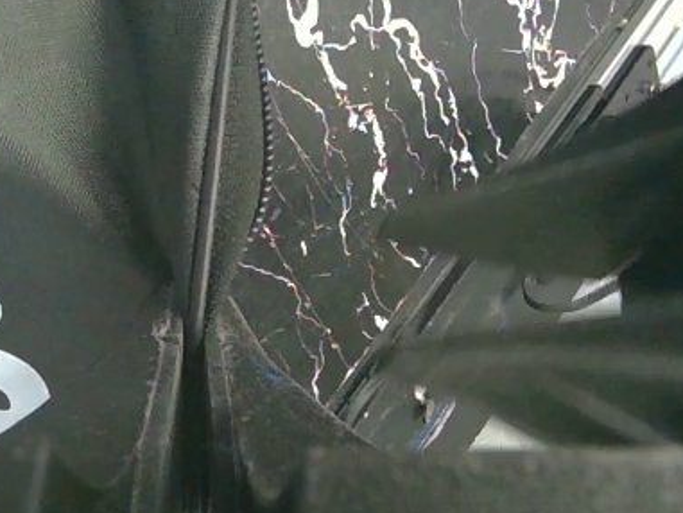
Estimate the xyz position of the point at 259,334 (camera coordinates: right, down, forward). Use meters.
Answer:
(-0.042, 0.038, 0.386)

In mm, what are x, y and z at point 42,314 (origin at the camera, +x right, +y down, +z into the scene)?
(-92, 18, 229)

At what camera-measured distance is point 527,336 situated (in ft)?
0.657

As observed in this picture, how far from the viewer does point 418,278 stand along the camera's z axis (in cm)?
47.9

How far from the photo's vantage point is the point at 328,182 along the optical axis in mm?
399

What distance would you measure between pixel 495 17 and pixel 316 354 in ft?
0.745

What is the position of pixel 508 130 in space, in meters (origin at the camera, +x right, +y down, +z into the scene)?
(0.104, -0.081, 0.518)

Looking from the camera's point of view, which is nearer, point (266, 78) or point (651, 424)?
point (651, 424)

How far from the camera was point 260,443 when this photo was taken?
78 millimetres

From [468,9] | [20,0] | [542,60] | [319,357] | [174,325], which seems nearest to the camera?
[174,325]

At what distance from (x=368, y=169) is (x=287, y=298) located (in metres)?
0.083

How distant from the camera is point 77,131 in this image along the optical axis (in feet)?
0.673

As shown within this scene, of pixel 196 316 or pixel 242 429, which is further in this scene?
pixel 196 316

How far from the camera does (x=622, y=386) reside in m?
0.201

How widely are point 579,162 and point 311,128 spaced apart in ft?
0.603

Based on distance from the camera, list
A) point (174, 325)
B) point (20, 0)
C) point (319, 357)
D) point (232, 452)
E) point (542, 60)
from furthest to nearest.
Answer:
point (542, 60)
point (319, 357)
point (20, 0)
point (174, 325)
point (232, 452)

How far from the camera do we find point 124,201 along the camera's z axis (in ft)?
0.697

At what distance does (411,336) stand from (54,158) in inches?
12.60

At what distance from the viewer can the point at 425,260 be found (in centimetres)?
48.1

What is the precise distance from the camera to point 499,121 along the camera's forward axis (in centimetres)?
50.6

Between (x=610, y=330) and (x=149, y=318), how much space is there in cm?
11.5
